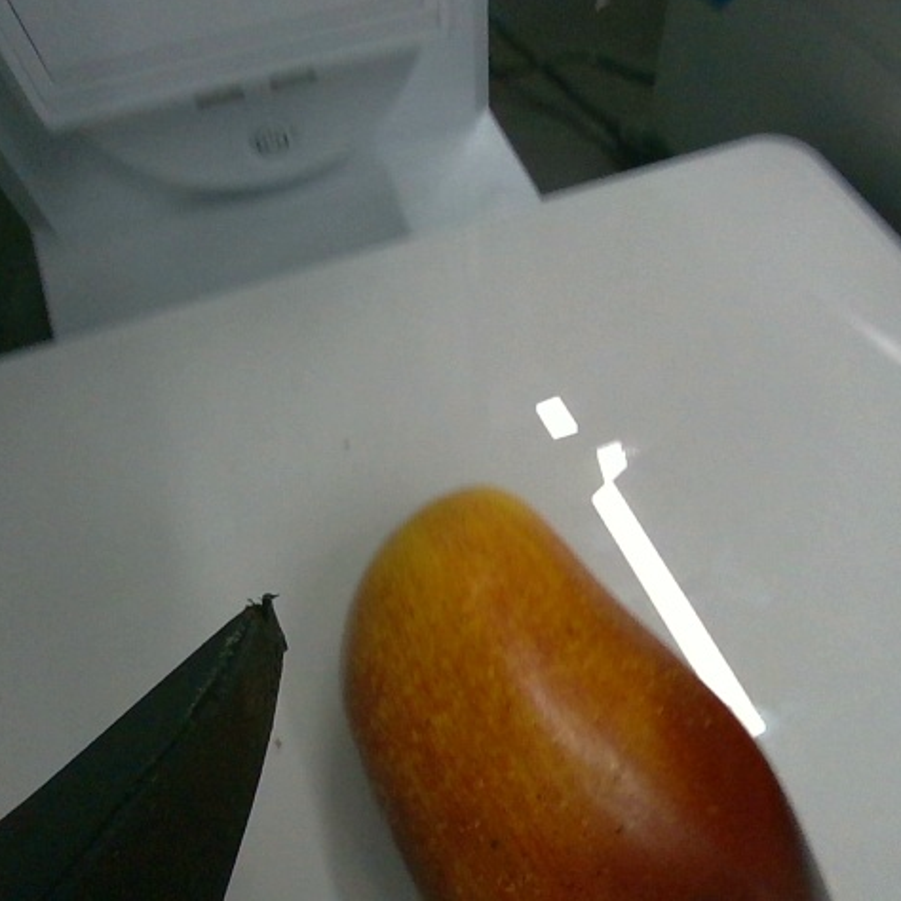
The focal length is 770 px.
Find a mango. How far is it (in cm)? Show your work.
Pixel: (550, 759)
Opposite edges: (388, 819), (687, 669)
Span in the image = √((687 - 388)² + (819 - 669)²) = 335 px
True span ≈ 5.6 cm
Distance from the camera = focal length × true span / span in the image = 770 × 5.6 / 335 = 12.9 cm
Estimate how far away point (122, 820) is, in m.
0.067
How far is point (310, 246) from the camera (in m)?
0.250
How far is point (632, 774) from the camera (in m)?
0.115
